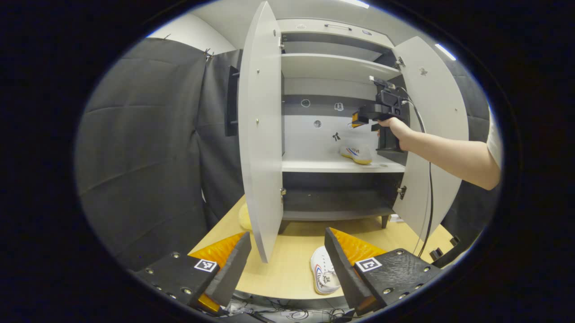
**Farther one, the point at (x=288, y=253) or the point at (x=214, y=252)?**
point at (x=288, y=253)

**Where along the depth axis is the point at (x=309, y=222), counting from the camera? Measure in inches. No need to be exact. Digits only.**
22

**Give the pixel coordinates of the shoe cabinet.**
(x=337, y=67)

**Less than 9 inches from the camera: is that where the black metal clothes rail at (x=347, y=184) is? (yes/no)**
Not in this picture.

